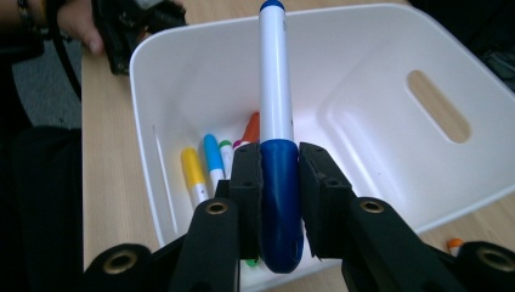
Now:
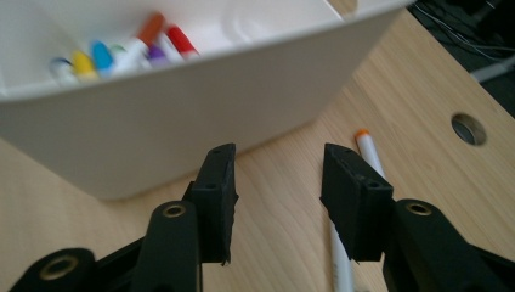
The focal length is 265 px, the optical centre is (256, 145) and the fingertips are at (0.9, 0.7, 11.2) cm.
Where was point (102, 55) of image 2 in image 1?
[213, 149]
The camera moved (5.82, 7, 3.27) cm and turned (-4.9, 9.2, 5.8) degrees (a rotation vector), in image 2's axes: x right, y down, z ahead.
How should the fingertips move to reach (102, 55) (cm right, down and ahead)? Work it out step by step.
Same point in image 1: (213, 149)
Lens distortion: small
With the camera's turn undone = (213, 149) rotated by (4.9, -9.2, -5.8) degrees = (167, 133)
Disparity in y = 133 − 55 = 78 px
Pixels from centre = 133 − 145 = -12 px
Depth = (focal length × move down − pixels from centre × move ahead) ÷ disparity = (265 × 7 − (-12) × 3.27) ÷ 78 = (1855 − (-39.24)) ÷ 78 = 1894.24 ÷ 78 = 24.3 cm
Right of the camera ≈ -14.3 cm
Down from the camera ≈ -8.4 cm
Offset = (right, down, depth) − fingertips = (-14.3, -8.4, 24.3) − (0.9, 0.7, 11.2) = (-15.2, -9.1, 13.1) cm
If I closed now, would that point be between the fingertips? no
